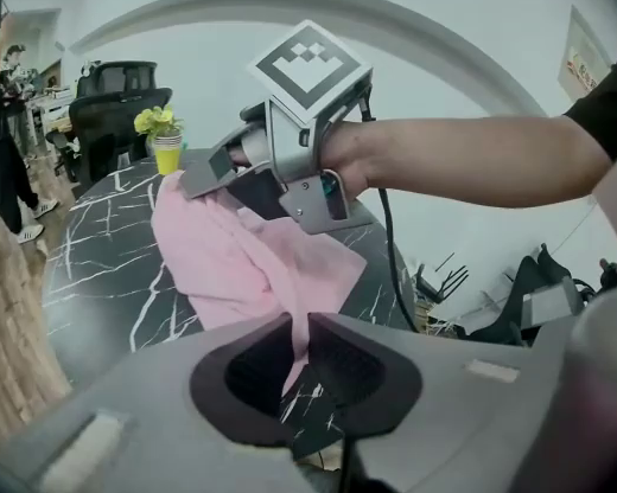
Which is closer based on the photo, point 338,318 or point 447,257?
point 338,318

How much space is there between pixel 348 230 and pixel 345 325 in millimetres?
384

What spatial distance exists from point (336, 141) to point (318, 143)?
2.7 centimetres

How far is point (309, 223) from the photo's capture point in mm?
149

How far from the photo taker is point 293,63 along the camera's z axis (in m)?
0.08

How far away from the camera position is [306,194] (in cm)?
13.7

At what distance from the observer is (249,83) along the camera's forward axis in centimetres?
69.3

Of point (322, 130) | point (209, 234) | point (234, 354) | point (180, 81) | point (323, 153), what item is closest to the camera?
point (234, 354)

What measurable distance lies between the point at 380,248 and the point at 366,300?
0.18 m

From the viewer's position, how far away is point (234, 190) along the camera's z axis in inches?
6.08

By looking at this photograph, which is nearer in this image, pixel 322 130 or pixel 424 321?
pixel 322 130

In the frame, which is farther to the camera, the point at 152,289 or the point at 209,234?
the point at 152,289

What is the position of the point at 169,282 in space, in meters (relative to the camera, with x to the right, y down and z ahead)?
(-0.193, 0.056, 0.211)

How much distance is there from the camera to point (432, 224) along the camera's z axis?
0.91 m

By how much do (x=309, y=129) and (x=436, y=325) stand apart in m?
1.63

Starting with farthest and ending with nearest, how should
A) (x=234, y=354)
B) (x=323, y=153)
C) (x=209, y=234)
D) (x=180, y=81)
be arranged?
(x=180, y=81), (x=209, y=234), (x=323, y=153), (x=234, y=354)

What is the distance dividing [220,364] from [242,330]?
0.097ft

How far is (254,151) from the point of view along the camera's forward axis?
4.74 inches

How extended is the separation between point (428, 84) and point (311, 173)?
93.8 centimetres

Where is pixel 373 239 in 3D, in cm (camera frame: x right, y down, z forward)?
(17.4, -1.6, 47.1)

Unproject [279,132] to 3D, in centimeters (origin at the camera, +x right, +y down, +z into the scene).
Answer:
(-1.8, -7.4, 10.1)

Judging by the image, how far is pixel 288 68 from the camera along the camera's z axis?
8.2cm

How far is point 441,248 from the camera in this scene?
98.1cm
